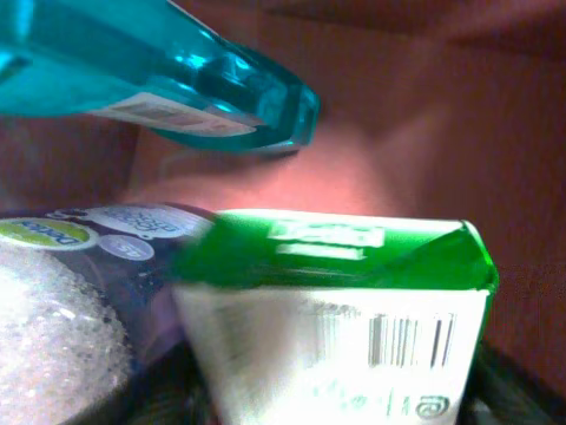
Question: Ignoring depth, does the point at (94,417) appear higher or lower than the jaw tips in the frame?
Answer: lower

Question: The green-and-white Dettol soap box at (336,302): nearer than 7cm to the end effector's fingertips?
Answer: yes

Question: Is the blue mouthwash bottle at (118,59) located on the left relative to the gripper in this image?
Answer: yes

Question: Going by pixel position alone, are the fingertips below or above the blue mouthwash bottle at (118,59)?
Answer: below

